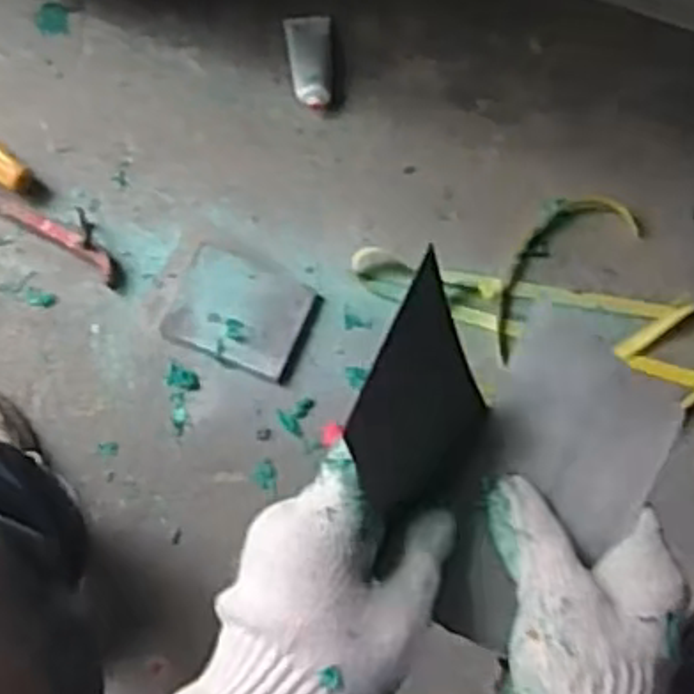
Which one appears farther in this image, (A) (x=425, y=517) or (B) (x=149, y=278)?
(B) (x=149, y=278)

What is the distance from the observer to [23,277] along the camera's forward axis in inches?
35.61

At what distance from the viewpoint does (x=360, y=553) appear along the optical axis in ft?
1.22

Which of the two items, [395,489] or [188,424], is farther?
[188,424]

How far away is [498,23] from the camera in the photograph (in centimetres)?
100.2

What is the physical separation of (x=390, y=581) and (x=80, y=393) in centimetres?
56.9

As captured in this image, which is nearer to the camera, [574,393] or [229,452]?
[574,393]

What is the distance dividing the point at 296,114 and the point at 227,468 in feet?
1.16

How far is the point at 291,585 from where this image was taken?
36.3 cm

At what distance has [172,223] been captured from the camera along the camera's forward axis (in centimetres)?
93.8

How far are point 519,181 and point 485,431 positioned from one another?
0.61 metres

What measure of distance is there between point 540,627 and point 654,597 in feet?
0.16

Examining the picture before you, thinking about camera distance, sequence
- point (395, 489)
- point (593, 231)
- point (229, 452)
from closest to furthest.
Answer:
point (395, 489) < point (229, 452) < point (593, 231)

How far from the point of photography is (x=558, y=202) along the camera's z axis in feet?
3.22

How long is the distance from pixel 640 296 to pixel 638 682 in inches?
25.15

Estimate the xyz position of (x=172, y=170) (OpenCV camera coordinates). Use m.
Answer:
(-0.164, -0.164, 0.956)

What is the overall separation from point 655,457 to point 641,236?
1.971ft

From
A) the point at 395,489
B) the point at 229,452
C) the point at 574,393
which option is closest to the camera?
the point at 395,489

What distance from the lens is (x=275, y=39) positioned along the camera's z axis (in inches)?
40.48

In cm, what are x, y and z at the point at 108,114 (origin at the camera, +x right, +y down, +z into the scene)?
(-22.8, -22.2, 97.1)

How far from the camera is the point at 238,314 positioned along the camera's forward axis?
91.0 centimetres

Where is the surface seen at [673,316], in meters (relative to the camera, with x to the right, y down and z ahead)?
(0.287, -0.025, 0.949)

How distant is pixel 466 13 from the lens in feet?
3.29
